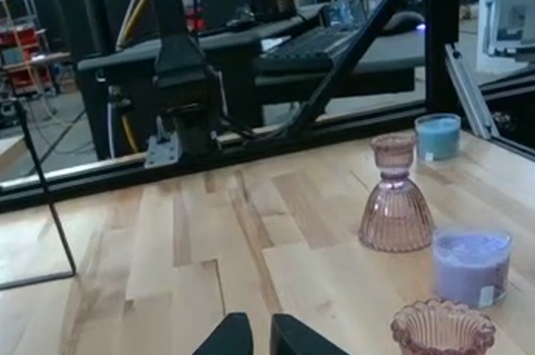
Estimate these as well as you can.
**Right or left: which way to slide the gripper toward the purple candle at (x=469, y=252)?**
right

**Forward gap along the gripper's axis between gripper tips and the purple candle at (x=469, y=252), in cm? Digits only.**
22

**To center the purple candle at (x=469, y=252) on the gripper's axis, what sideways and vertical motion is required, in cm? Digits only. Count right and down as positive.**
(16, 6)

